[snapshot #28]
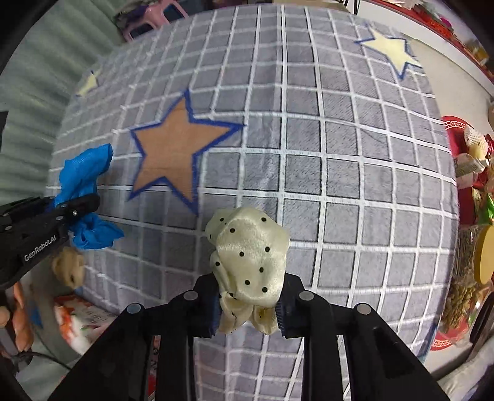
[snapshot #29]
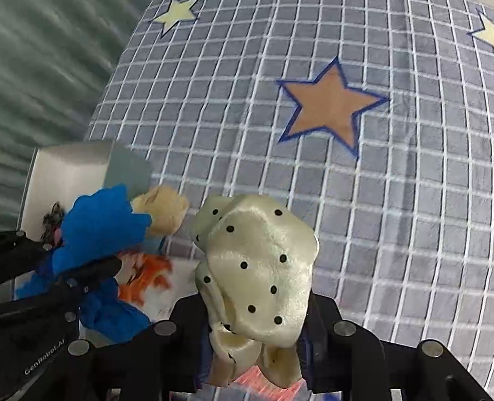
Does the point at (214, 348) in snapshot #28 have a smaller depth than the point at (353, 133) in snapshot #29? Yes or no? Yes.
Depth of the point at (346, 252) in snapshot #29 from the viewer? 322 mm.
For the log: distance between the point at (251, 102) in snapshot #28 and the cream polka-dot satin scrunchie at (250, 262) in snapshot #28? 168 mm.
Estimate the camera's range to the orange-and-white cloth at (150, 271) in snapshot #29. 317 mm.
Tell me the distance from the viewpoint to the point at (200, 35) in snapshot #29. 466 mm.
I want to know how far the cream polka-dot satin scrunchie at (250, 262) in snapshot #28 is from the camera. 95 mm.
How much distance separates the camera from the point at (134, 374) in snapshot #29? 62 mm.
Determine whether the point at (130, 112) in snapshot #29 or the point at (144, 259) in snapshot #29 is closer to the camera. The point at (144, 259) in snapshot #29.
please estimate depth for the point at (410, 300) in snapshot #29 286 mm.
